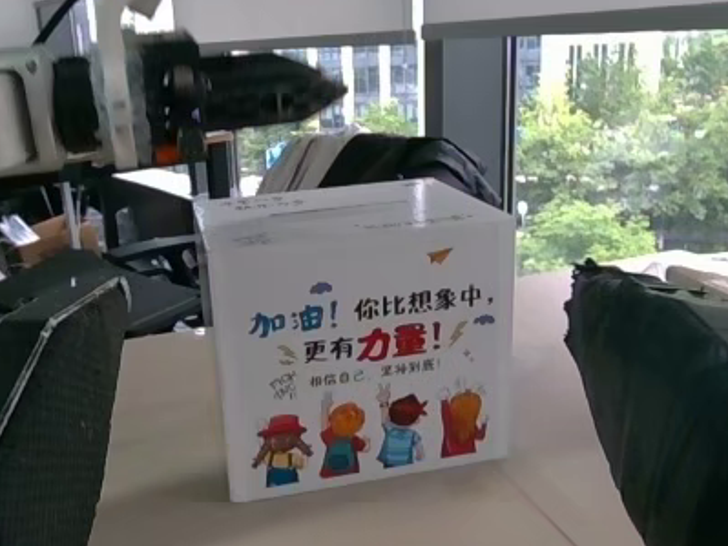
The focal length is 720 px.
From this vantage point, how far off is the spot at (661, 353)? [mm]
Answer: 83 mm
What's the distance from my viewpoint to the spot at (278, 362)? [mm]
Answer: 365 mm
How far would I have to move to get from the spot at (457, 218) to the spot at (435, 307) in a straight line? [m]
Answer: 0.049 m
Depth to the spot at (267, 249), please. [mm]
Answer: 352 mm
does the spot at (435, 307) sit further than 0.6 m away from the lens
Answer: No
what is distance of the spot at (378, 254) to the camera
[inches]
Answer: 14.6 in
